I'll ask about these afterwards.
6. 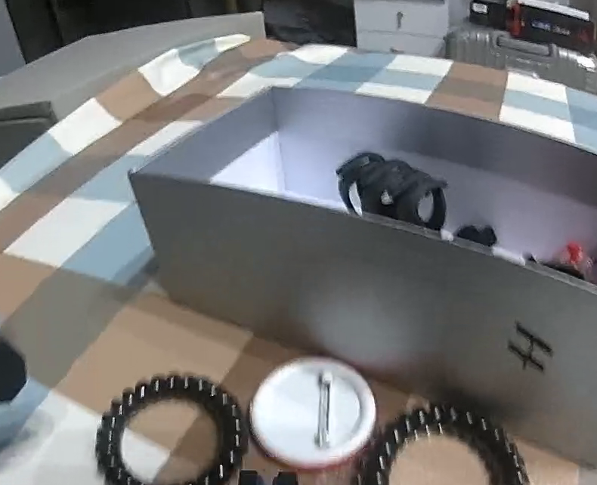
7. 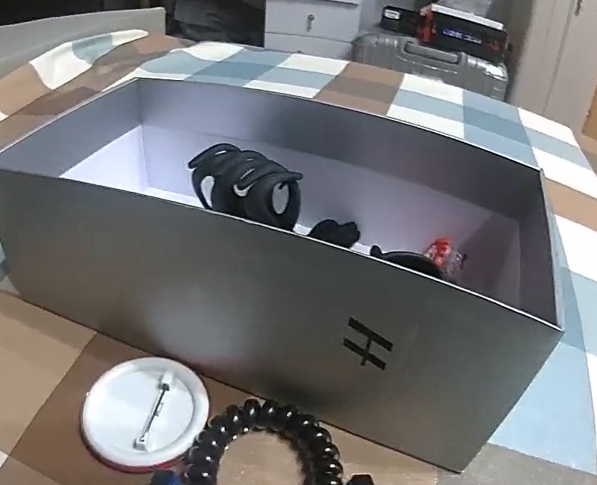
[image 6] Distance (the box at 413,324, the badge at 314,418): 0.044 metres.
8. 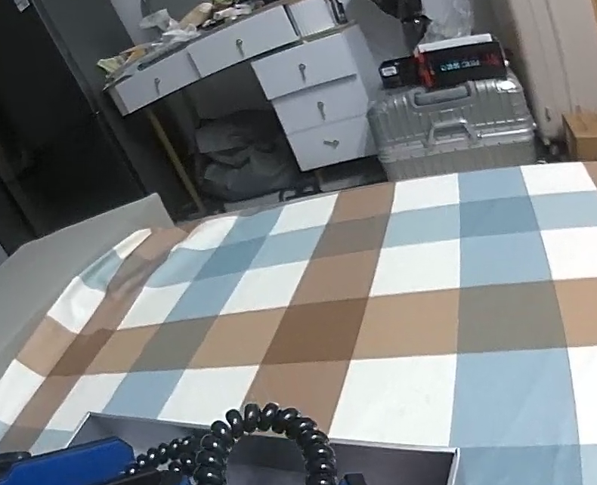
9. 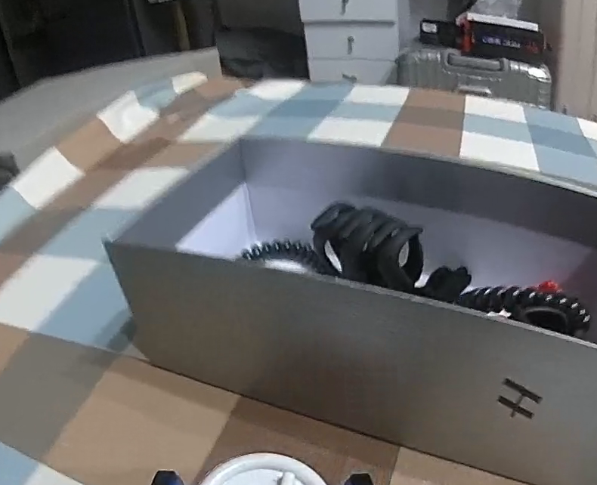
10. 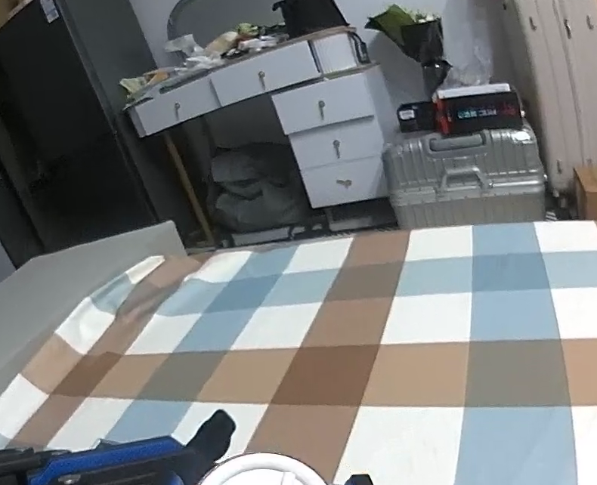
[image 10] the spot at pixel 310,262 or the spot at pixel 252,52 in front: The spot at pixel 310,262.
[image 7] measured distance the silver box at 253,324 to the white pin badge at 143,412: 0.046 metres.
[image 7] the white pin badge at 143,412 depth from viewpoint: 0.130 metres.
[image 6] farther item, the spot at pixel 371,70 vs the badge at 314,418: The spot at pixel 371,70.
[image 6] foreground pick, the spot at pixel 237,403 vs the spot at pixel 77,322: The spot at pixel 237,403.
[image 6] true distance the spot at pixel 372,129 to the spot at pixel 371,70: 0.295 metres.
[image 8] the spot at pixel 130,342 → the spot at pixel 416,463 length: 0.326 metres.
